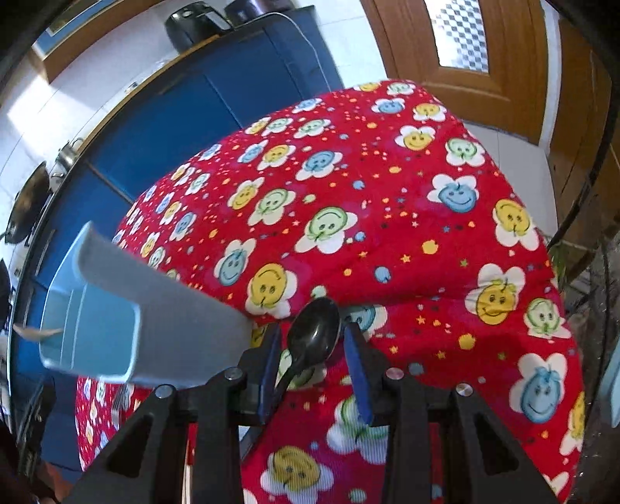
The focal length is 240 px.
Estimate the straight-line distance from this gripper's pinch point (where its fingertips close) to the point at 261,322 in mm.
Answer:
48

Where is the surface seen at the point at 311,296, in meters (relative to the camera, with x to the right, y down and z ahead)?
(0.000, 0.016, 0.137)

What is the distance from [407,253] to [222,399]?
0.111 meters

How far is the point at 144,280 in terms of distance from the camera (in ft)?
0.289

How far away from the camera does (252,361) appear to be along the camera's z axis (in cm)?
8.8

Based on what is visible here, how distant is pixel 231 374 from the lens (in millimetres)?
76

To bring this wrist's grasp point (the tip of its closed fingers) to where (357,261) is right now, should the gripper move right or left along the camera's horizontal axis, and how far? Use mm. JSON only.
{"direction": "right", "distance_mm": 25}

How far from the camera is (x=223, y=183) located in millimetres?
237

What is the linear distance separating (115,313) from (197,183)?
214 millimetres

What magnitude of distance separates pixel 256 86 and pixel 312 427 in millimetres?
1039

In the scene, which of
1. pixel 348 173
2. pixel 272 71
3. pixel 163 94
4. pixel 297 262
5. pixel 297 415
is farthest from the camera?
pixel 272 71

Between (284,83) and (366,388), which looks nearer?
(366,388)

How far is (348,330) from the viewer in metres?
0.109

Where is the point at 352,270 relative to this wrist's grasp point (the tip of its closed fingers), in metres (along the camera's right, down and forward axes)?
(0.022, -0.036, 0.002)

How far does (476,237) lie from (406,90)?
0.720ft

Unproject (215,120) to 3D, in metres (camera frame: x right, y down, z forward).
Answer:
(-0.334, -0.522, 0.667)

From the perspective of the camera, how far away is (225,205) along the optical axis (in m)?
0.213

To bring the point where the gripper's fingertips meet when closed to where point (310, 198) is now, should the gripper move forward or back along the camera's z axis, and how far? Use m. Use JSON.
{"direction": "forward", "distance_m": 0.038}

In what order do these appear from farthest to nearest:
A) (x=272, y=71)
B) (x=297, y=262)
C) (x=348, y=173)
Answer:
(x=272, y=71) > (x=348, y=173) > (x=297, y=262)

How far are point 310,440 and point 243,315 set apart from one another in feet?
0.308

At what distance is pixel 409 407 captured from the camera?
59 millimetres

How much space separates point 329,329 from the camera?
11.9cm

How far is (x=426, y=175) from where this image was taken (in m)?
0.140

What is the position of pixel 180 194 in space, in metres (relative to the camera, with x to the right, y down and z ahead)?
(-0.179, -0.104, 0.280)

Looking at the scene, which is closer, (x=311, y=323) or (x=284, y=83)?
(x=311, y=323)

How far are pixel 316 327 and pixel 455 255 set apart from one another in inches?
3.32

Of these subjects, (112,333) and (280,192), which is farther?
(280,192)
